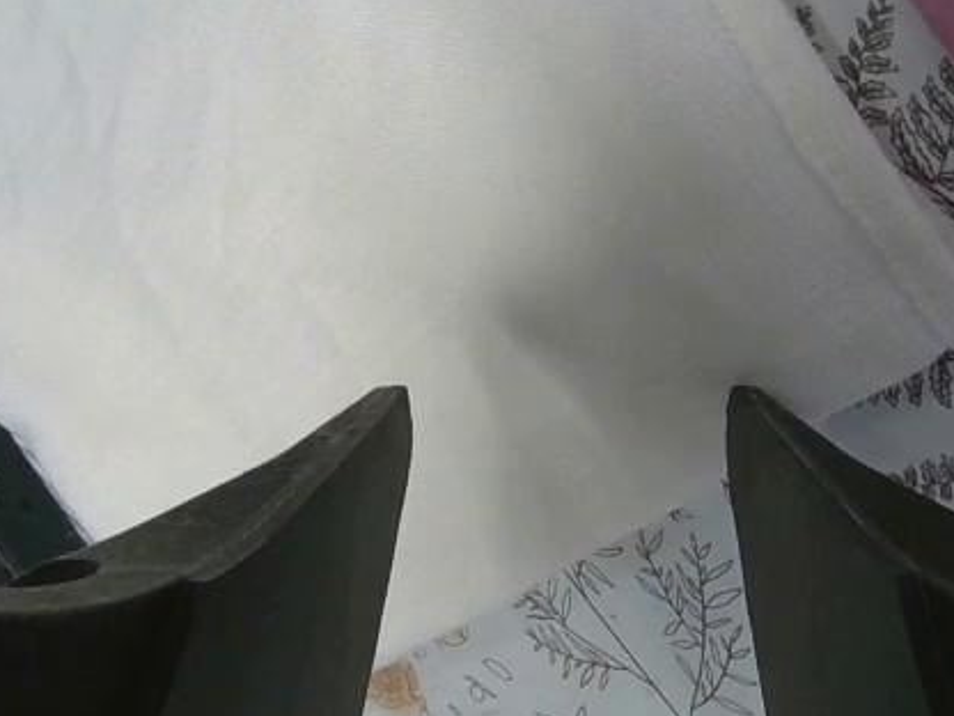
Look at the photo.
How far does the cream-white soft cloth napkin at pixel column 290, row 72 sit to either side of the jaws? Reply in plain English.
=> My estimate is 6.0 centimetres left.
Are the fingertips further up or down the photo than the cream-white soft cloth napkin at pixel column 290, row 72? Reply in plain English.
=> The fingertips are further down in the photo.
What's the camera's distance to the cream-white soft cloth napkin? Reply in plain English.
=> Roughly 19.2 centimetres from the viewpoint.
